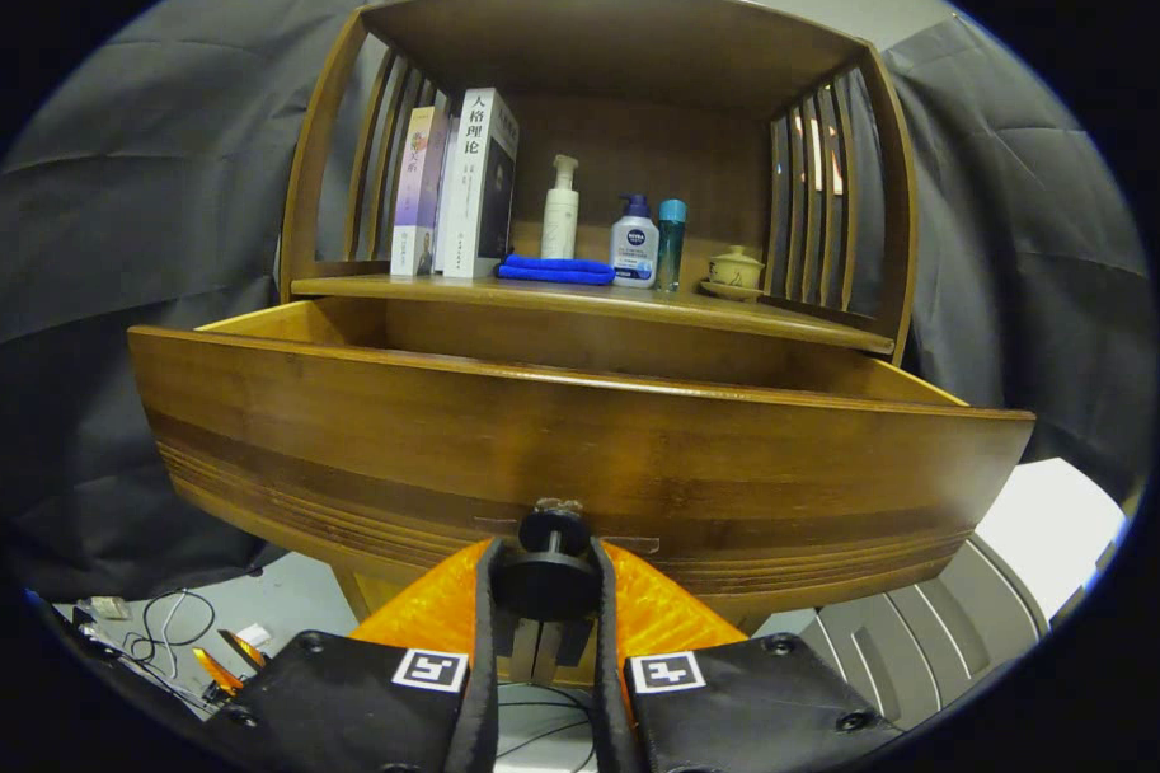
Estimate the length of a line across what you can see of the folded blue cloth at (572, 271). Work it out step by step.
True size ≈ 13.9 cm
Edges: (497, 266), (616, 274)
Apparent size = √((616 − 497)² + (274 − 266)²) = 119 px
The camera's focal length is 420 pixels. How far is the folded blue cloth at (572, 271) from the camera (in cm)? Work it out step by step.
Depth = focal length × true size / apparent size = 420 × 13.9 / 119 = 49.1 cm
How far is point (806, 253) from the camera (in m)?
0.437
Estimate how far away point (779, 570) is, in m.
0.148
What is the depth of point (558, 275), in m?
0.463
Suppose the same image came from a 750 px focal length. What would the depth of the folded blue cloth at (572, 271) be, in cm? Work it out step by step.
Depth = focal length × true size / apparent size = 750 × 13.9 / 119 = 87.6 cm
